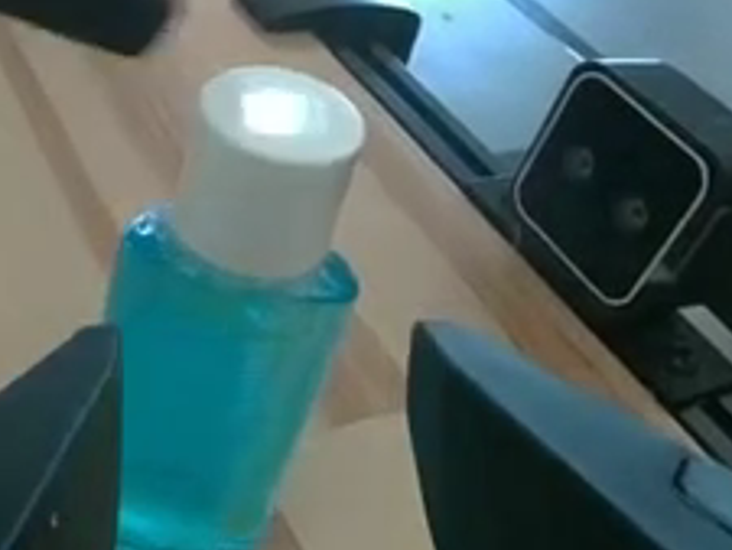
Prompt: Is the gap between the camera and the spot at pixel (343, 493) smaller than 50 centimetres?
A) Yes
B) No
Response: A

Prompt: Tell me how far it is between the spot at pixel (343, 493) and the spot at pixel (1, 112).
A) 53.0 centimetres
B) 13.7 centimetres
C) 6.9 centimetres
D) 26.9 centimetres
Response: B

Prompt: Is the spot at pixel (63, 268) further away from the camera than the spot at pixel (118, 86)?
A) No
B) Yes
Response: A

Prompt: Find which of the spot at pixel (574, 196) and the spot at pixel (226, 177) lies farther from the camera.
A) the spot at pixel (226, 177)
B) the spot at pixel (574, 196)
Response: B

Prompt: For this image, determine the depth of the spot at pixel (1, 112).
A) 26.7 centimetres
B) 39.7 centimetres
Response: A

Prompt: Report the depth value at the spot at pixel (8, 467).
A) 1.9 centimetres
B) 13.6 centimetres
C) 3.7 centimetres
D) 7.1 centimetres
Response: D

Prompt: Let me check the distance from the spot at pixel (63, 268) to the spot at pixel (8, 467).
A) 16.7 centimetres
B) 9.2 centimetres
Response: A

